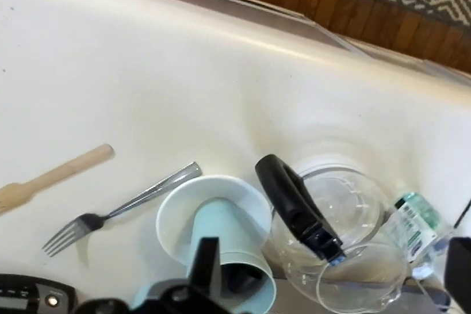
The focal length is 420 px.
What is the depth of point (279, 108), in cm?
47.0
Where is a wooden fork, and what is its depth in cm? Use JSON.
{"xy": [10, 197], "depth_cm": 47.3}
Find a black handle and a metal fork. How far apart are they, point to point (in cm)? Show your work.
Black handle: pixel (283, 186), depth ≈ 40.7 cm
Metal fork: pixel (88, 223), depth ≈ 50.3 cm
Gap across the image ≈ 22.8 cm
Depth gap = 50.3 - 40.7 = 9.6 cm
Total distance = sqrt(gap across the image^2 + depth gap^2) = sqrt(22.8^2 + 9.6^2) = 24.7 cm
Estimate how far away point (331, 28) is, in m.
1.297
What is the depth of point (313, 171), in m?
0.500
